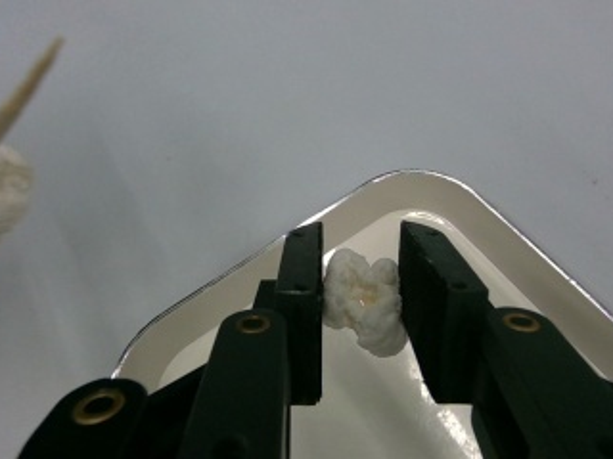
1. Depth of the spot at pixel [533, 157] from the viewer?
Estimated at 178 mm.
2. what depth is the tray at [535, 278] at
141 mm from the camera.
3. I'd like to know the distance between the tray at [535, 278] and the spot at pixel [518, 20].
Around 160 mm.
